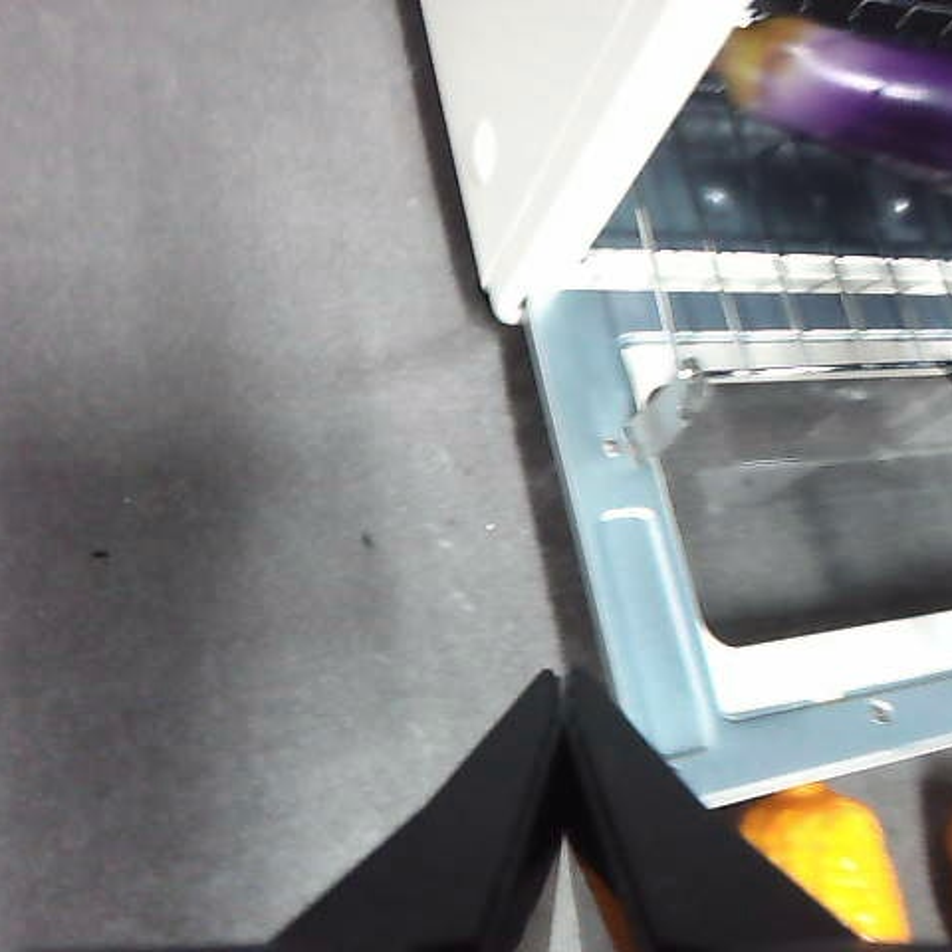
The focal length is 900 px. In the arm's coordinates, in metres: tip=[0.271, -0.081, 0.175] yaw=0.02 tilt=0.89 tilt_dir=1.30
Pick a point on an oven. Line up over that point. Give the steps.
Oven: pixel (550, 119)
Where the gripper would land: (382, 829)
Offset right in the picture ≈ 0.012 m
Offset up in the picture ≈ 0.168 m
Picture right, in the arm's axes = (cos(yaw), sin(yaw)) = (cos(0.02), sin(0.02)) = (1.000, 0.020)
Picture up, in the arm's axes = (-sin(yaw), cos(yaw)) = (-0.020, 1.000)
Move = offset right · picture right + offset up · picture up = 0.012 · (1.000, 0.020) + 0.168 · (-0.020, 1.000) = (0.009, 0.168) m
Target = tip + move = (0.271, -0.081) + (0.009, 0.168) = (0.280, 0.087) m
Length of the move = √(0.009² + 0.168²) = 0.168 m
Lined up before the move (within 0.02 m)? 0.168 ≥ 0.02, so no
